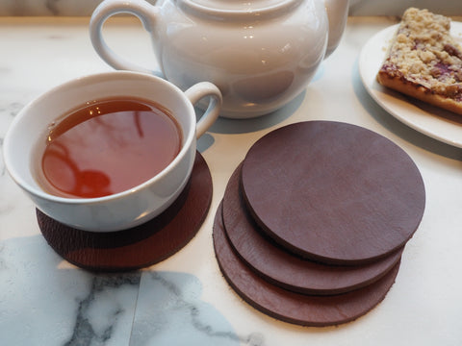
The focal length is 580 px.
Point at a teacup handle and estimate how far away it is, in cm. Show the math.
Position in the image: (211, 108)
Edge pixels: (204, 82), (204, 133)
Size in the image = 133 − 82 = 51 px
True size ≈ 3.0 cm
Depth = focal length × true size / size in the image = 580 × 3.0 / 51 = 34.1 cm
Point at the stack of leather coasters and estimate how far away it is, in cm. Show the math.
Position in the image: (319, 221)
Edge pixels: (243, 298), (394, 144)
Size in the image = √((394 − 243)² + (298 − 144)²) = 216 px
True size ≈ 11.7 cm
Depth = focal length × true size / size in the image = 580 × 11.7 / 216 = 31.4 cm
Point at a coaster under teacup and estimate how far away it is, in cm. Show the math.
Position in the image: (139, 236)
Edge pixels: (62, 256), (210, 202)
Size in the image = √((210 − 62)² + (256 − 202)²) = 158 px
True size ≈ 8.8 cm
Depth = focal length × true size / size in the image = 580 × 8.8 / 158 = 32.3 cm
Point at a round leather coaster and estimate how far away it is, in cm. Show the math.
Position in the image: (290, 299)
Edge pixels: (220, 268), (369, 310)
Size in the image = √((369 − 220)² + (310 − 268)²) = 155 px
True size ≈ 7.9 cm
Depth = focal length × true size / size in the image = 580 × 7.9 / 155 = 29.6 cm
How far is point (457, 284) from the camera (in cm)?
31.3
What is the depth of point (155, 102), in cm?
34.5
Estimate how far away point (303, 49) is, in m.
0.34
